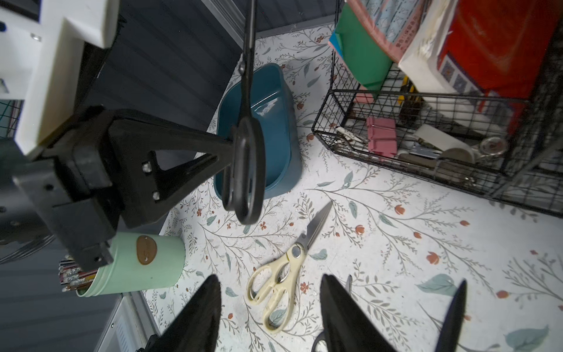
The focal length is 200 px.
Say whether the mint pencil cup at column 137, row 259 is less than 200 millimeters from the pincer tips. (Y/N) N.
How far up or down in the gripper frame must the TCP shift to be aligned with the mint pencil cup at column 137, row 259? 214 millimeters down.
